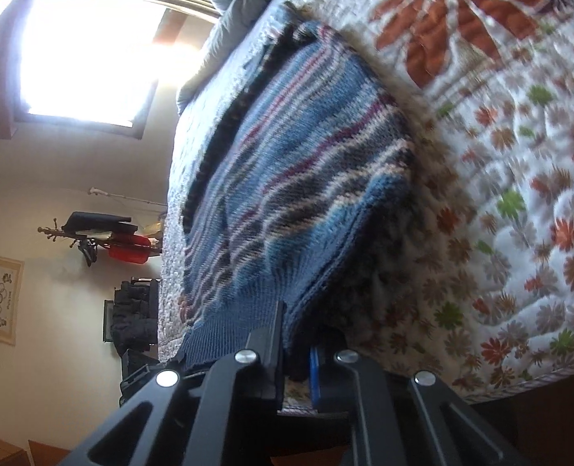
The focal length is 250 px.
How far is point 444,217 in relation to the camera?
0.365ft

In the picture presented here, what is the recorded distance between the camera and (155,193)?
9.083ft

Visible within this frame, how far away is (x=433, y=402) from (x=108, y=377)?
2729 millimetres

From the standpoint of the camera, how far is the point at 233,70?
0.728 metres

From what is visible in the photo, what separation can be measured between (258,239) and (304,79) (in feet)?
0.570

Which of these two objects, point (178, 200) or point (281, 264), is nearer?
point (281, 264)

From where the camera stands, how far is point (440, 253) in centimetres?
11.1

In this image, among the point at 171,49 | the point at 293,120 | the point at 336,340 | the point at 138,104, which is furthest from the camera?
the point at 138,104

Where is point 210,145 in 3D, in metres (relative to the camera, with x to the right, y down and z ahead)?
(-0.139, -0.159, 0.424)

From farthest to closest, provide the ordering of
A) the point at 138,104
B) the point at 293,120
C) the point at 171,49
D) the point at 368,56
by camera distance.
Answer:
the point at 138,104
the point at 171,49
the point at 293,120
the point at 368,56

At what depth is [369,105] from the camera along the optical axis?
0.149m

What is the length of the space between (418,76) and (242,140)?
24.3 centimetres

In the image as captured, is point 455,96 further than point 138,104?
No

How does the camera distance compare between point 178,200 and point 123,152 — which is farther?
point 123,152

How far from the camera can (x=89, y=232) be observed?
72.90 inches

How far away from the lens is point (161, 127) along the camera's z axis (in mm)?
2112

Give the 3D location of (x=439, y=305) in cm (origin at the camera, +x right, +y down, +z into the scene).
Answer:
(7.6, 3.5, 10.5)

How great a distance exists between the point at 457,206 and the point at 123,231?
2.560 meters

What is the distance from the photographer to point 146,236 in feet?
7.788

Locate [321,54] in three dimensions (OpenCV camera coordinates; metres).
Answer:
(0.031, -0.174, 0.198)

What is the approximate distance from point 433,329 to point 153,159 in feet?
9.425

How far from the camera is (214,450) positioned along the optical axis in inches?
1.48

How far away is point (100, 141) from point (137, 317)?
179.8cm
